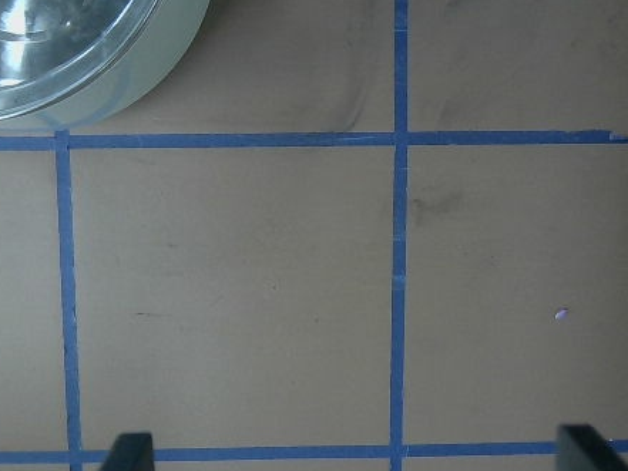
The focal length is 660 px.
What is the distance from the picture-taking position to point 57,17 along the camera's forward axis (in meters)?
0.386

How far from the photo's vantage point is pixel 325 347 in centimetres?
49.9

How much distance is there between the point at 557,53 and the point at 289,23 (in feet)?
0.631

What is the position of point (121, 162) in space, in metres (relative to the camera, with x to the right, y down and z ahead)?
(-0.138, -0.052, 0.469)

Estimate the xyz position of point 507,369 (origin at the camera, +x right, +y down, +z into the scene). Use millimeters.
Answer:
(146, 101, 507)

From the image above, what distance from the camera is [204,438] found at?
20.03 inches

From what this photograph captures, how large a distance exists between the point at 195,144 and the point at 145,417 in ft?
0.689

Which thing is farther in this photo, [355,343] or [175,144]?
[355,343]

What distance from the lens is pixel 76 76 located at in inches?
12.96

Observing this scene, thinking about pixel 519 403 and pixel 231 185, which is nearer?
pixel 231 185

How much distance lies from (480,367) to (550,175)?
0.153m

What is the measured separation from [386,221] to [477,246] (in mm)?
70

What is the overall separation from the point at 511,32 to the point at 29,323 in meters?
0.410

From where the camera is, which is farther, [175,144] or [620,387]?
[620,387]

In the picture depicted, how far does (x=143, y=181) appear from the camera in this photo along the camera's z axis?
472 mm

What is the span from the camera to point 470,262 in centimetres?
49.1

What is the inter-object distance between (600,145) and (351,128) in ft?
0.598

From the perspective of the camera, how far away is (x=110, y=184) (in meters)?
0.472

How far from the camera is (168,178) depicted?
47.2 centimetres

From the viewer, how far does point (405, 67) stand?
46.4cm

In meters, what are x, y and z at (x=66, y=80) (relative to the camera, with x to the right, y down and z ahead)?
(-0.126, -0.079, 0.330)
